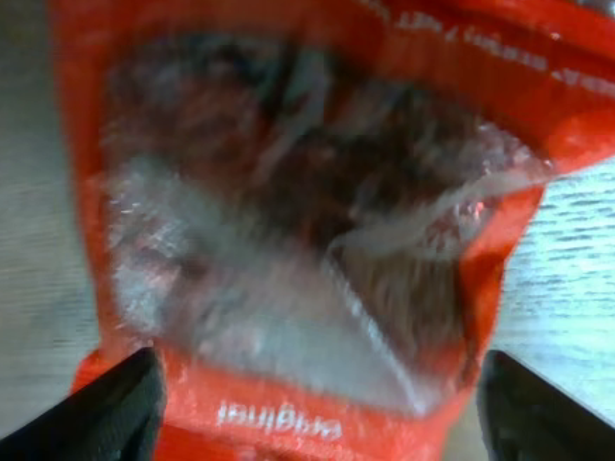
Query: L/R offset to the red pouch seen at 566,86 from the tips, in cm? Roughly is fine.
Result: right 5 cm
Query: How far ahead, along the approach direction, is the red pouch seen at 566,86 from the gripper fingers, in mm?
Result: 21 mm
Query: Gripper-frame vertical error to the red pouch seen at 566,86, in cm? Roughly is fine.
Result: up 6 cm
